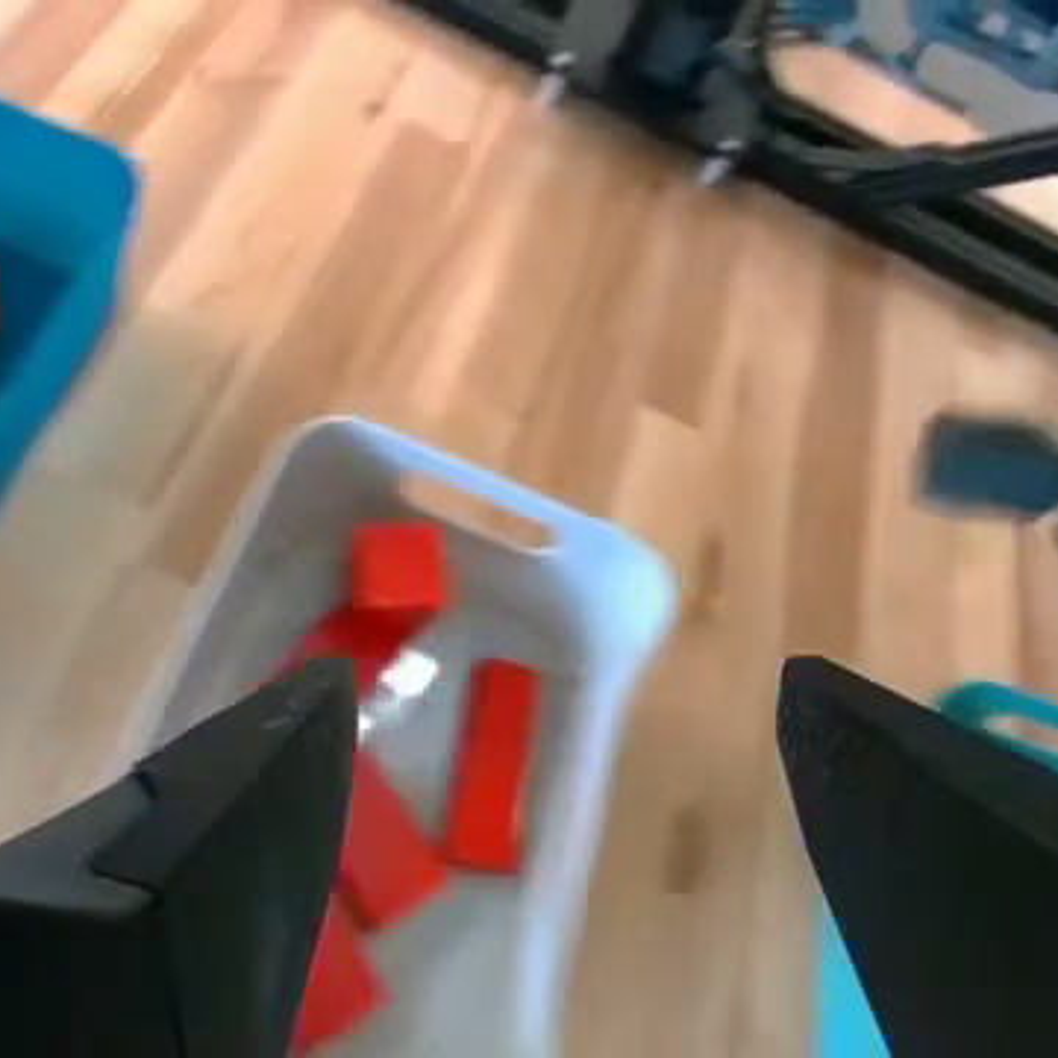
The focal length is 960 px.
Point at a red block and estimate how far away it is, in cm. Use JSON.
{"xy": [483, 841], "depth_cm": 32.7}
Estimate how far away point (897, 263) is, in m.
0.58
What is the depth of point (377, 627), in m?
0.33
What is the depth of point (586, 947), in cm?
34.0
